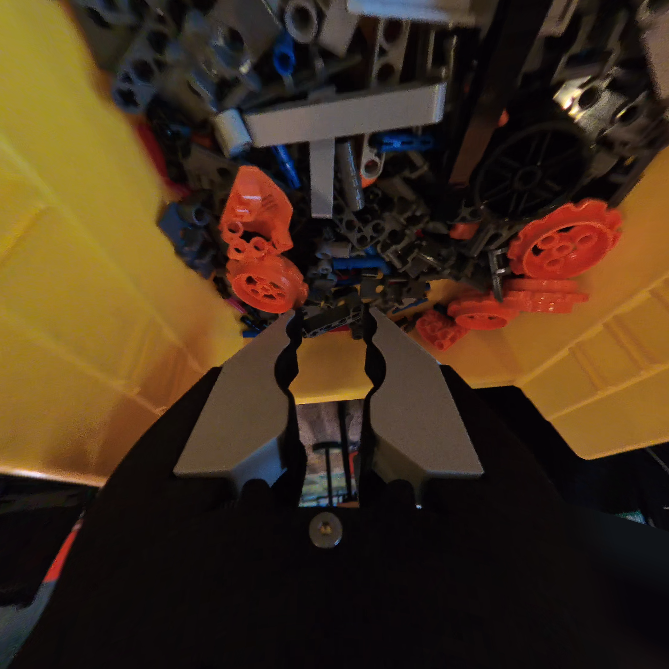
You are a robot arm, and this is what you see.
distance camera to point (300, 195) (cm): 10.7
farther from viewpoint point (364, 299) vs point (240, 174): point (364, 299)
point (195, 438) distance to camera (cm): 7.1
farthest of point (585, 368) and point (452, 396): point (585, 368)
